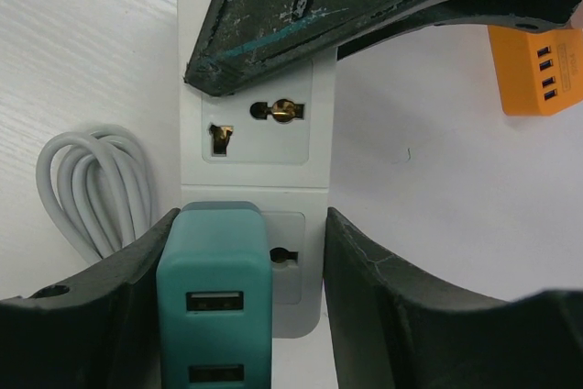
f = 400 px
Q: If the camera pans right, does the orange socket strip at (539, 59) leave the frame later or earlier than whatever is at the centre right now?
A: later
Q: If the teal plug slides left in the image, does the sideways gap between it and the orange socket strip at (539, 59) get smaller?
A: no
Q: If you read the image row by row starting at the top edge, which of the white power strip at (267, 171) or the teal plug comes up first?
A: the white power strip
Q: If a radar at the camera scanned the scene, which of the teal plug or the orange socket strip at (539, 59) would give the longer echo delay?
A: the orange socket strip
